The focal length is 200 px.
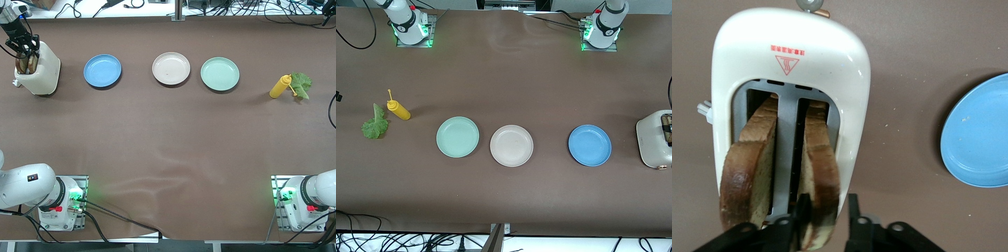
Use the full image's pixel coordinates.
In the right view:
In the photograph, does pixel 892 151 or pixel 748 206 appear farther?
pixel 892 151

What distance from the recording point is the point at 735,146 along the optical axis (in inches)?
5.28

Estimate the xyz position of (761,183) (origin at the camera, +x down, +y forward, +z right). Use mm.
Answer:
(41, 152, -61)

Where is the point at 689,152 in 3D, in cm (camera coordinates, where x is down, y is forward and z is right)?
(4.2, 36.0, -27.1)

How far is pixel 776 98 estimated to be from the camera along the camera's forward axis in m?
0.179

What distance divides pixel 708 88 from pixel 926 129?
358mm

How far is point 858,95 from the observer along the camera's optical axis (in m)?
0.158

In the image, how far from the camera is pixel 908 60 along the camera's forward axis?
0.298 meters

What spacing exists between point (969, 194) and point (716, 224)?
518mm

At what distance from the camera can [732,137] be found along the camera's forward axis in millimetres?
172

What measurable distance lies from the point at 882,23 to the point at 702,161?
0.383m

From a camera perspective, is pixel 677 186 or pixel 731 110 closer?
pixel 731 110

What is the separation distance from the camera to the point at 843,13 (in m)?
0.276

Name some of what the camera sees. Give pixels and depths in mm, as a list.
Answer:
- red warning triangle (787,65): 146 mm

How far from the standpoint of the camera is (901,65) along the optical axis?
301mm

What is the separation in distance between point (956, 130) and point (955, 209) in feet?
0.591

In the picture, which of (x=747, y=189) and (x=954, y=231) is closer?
(x=747, y=189)

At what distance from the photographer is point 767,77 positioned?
15.0 cm
